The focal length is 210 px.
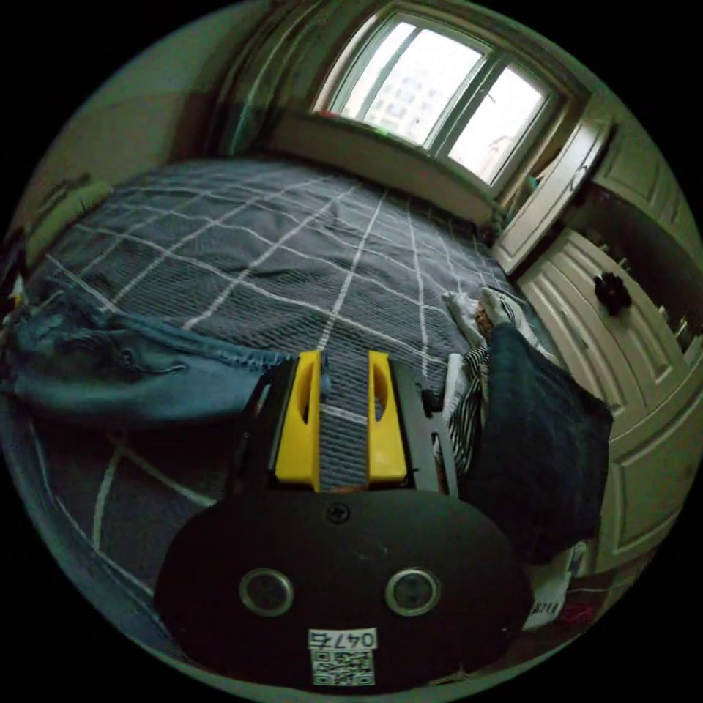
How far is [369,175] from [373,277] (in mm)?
1499

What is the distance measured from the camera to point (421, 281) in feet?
2.093

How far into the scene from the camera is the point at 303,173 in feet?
3.295

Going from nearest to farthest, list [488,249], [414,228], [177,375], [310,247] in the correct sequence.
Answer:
[177,375], [310,247], [414,228], [488,249]

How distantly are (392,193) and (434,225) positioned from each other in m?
0.483

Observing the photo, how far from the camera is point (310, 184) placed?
0.885 m

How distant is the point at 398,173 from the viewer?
128.5 centimetres

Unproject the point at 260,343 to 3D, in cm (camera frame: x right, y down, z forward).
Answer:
(-15.3, -2.0, 31.6)

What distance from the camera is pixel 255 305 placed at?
35.3 centimetres

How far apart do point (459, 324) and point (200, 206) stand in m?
0.925

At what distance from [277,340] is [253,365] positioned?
6.5 cm

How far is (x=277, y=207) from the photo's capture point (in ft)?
1.974

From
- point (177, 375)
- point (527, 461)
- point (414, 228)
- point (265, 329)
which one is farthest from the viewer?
point (414, 228)

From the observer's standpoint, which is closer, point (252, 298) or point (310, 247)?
point (252, 298)

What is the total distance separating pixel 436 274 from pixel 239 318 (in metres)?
0.700

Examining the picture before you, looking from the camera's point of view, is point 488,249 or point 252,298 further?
point 488,249

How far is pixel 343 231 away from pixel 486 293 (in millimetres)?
531

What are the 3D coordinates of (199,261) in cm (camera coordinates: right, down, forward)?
(-34.2, -21.0, 35.2)

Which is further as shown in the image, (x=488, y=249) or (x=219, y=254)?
(x=488, y=249)

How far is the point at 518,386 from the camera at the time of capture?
0.216 meters

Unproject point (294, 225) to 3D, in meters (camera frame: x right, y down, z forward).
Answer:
(-0.193, -0.424, 0.575)

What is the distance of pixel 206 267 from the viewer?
1.154 ft

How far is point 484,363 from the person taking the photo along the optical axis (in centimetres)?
29.0
